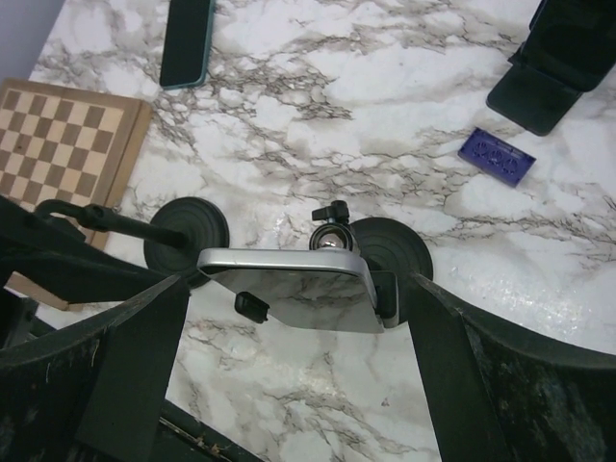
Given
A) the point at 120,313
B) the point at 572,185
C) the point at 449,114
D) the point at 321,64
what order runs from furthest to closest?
the point at 321,64 → the point at 449,114 → the point at 572,185 → the point at 120,313

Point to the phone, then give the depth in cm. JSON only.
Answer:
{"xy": [287, 292], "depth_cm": 22.8}

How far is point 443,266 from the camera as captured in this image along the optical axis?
371mm

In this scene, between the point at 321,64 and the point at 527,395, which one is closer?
the point at 527,395

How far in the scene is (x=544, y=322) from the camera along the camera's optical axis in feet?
1.105

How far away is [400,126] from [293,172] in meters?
0.130

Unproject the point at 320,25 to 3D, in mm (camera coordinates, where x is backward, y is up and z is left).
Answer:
(-466, 258, -12)

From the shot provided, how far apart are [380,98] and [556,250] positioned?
237 mm

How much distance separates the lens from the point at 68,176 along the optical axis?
50.7 cm

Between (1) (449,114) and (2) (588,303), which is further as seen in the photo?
(1) (449,114)

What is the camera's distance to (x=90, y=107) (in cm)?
51.9

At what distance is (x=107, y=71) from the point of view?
56.0cm

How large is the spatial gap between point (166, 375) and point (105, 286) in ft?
0.327

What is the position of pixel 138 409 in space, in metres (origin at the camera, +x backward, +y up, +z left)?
(-0.107, -0.050, 0.049)

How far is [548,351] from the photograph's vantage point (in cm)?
7.2

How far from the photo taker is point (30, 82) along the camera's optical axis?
56.8 centimetres

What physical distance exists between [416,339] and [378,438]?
280 mm

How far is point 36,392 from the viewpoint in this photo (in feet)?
0.226
